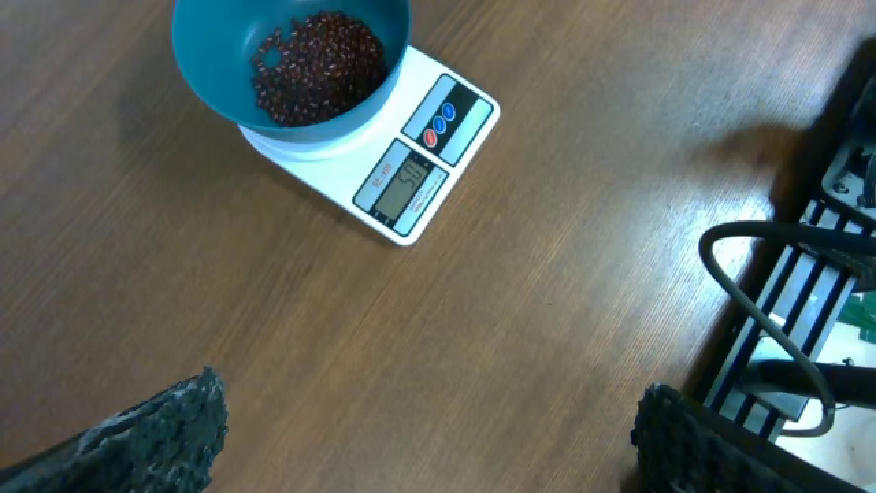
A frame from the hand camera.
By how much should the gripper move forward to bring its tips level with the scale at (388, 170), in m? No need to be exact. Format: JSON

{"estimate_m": 0.30}

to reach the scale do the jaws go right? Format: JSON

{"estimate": false}

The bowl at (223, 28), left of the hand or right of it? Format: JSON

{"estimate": "left"}

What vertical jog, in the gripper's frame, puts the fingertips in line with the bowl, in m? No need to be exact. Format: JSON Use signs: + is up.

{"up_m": 0.07}

